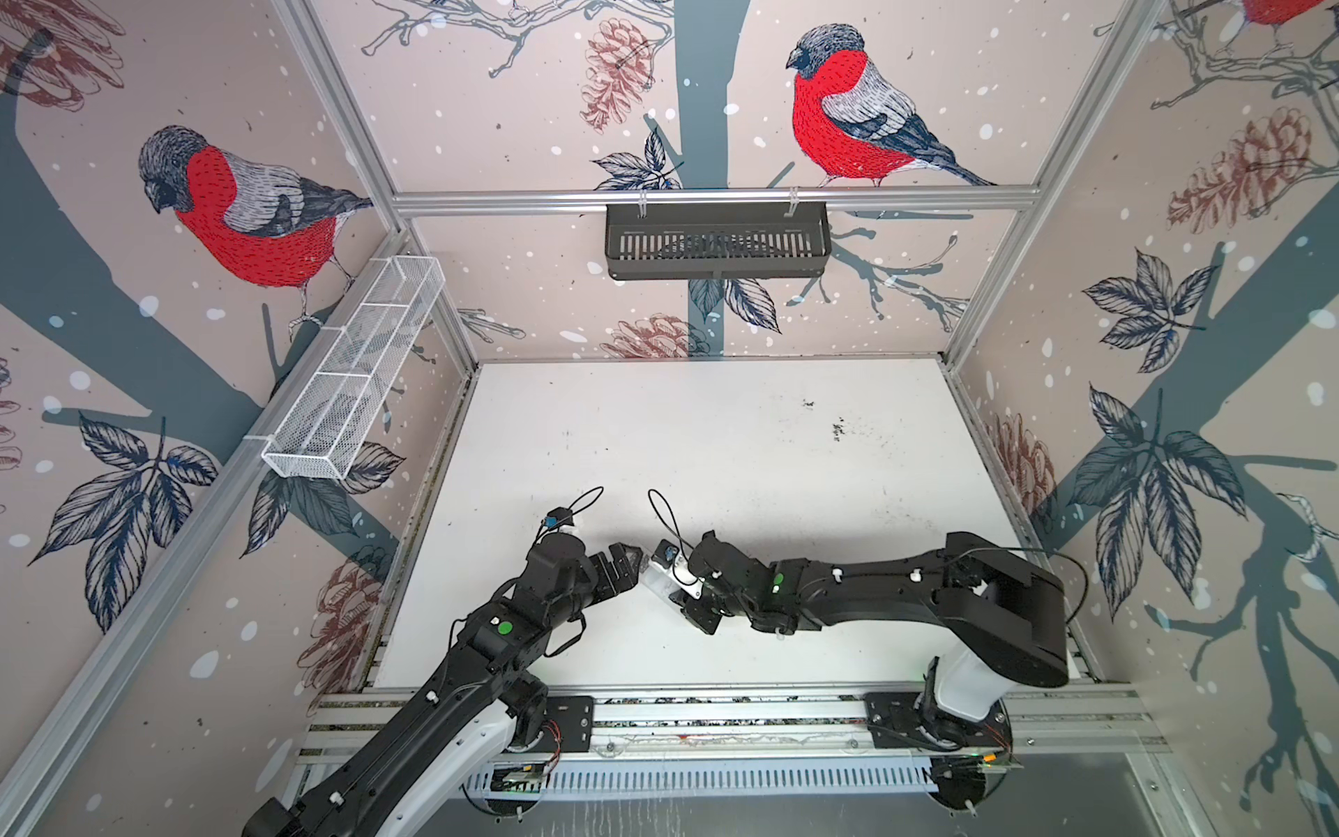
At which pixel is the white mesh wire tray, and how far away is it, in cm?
(320, 434), 72.2 cm
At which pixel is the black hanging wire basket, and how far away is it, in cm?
(641, 240), 97.9 cm
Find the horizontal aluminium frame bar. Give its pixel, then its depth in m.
(943, 200), 0.944 m
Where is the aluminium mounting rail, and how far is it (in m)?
(1094, 721), 0.750 m
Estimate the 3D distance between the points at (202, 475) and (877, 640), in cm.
97.2
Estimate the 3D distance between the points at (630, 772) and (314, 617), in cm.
53.1
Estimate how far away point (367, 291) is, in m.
0.86
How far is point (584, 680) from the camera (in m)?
0.80
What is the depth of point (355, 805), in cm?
43.3
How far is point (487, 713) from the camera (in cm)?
61.5
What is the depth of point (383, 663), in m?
0.82
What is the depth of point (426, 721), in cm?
49.3
